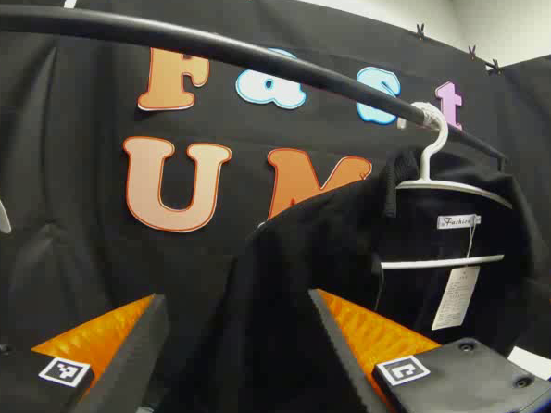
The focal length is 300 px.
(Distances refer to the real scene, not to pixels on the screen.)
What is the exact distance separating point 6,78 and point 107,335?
32.15 inches

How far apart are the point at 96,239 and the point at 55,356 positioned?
33.79 inches

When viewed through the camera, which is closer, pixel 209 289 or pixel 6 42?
pixel 6 42

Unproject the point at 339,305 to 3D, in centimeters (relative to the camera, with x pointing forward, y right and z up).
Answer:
(13.7, 3.2, -5.6)

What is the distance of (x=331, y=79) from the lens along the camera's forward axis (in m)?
0.194

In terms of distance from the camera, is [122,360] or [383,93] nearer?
[122,360]

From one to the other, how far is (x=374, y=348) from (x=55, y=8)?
0.234 meters

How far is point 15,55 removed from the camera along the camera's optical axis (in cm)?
45.4

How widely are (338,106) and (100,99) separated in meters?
0.774

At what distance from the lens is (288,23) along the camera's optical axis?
0.911 m

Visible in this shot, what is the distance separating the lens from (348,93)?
209 mm

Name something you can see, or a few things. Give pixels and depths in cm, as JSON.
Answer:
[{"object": "black garment", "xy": [284, 306], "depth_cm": 29.3}]

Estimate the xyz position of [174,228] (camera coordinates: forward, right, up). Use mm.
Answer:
(813, -285, -77)

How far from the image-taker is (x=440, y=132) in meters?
0.278

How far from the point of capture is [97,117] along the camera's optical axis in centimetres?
75.2

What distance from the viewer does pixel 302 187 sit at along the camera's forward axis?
0.858m

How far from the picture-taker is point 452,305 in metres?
0.284

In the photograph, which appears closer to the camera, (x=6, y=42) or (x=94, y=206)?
(x=6, y=42)
